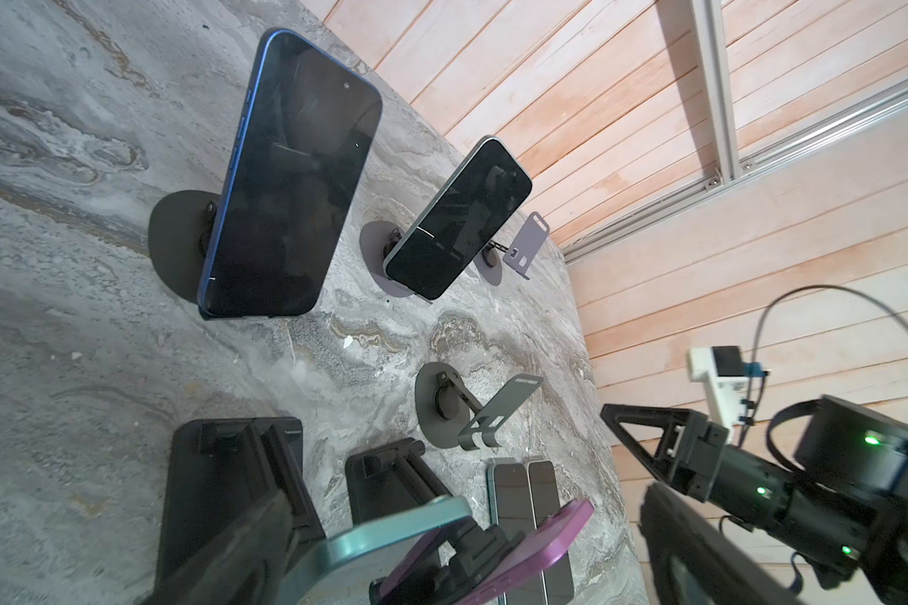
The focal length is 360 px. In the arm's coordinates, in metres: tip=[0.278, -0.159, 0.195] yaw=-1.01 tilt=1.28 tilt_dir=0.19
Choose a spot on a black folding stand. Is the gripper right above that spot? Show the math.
Black folding stand: pixel (225, 470)
Where the gripper would land: (389, 513)
Gap right in the picture ~ -0.006 m
Gap up in the picture ~ 0.031 m
Picture right, in the arm's axes = (cos(yaw), sin(yaw)) = (cos(-1.01), sin(-1.01)) = (0.532, -0.847)
Picture up, in the arm's axes = (-sin(yaw), cos(yaw)) = (0.847, 0.532)
Move = gap right * picture right + gap up * picture up = -0.006 * (0.532, -0.847) + 0.031 * (0.847, 0.532) = (0.023, 0.022) m
Goal = tip + move = (0.278, -0.159) + (0.023, 0.022) = (0.301, -0.137) m
Length of the move = sqrt(0.023**2 + 0.022**2) = 0.032 m
Lined up (within 0.02 m)? 0.032 >= 0.02, so no
